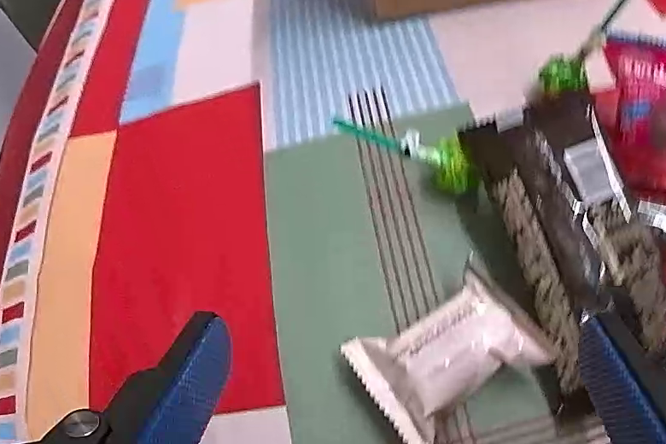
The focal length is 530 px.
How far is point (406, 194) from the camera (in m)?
0.242
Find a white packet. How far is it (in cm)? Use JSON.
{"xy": [454, 359], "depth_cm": 17.0}
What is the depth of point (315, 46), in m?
0.312
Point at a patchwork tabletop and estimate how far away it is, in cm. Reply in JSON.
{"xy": [181, 197], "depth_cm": 25.8}
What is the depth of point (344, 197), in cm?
24.5
